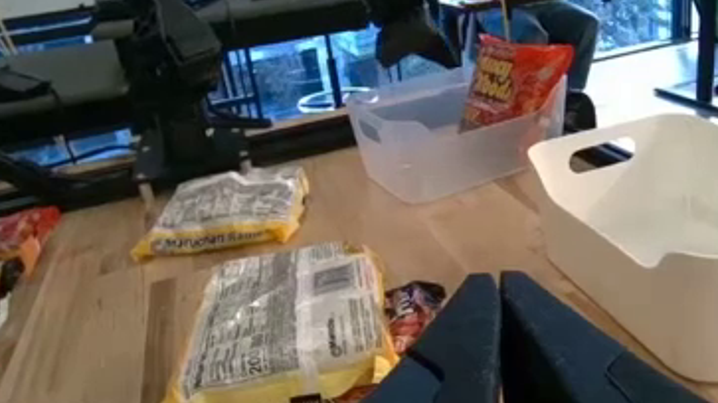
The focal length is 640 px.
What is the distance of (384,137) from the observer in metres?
0.58

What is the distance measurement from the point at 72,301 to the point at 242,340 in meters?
0.26

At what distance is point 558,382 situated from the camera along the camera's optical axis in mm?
67

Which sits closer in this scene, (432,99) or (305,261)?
(305,261)

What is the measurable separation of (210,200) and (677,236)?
0.39 meters

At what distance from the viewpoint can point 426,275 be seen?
0.47m

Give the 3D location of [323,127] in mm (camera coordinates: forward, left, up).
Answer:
(798, 41, 91)

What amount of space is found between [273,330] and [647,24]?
15.130 ft

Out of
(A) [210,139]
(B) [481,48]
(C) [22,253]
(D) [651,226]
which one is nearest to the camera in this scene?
(D) [651,226]

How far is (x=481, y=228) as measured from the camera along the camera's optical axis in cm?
52.2

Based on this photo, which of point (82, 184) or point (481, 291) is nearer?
point (481, 291)

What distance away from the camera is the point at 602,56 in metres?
4.18

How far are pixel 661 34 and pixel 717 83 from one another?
3.463ft

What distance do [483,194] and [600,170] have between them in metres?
0.14

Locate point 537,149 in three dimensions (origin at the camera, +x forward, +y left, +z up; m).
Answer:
(0.444, -0.127, 0.037)

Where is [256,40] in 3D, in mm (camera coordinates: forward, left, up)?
(1038, 159, 255)

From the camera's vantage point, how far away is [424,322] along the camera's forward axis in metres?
0.36

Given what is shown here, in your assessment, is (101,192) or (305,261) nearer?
(305,261)

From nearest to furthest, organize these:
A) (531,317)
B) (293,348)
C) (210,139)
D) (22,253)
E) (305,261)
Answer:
(531,317), (293,348), (305,261), (22,253), (210,139)

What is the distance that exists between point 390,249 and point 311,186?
181mm

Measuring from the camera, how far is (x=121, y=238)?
24.92 inches

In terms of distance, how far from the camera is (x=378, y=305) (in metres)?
0.33

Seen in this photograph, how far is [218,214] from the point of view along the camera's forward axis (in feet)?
1.88
